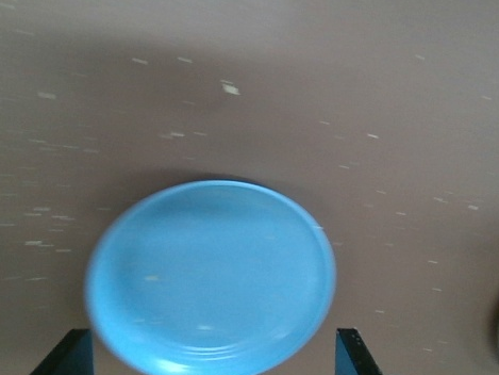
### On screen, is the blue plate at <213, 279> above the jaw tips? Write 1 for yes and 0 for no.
1

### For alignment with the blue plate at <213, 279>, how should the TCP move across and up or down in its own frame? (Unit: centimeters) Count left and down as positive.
1.5, 3.9

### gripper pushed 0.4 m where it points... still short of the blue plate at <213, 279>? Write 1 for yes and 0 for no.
0

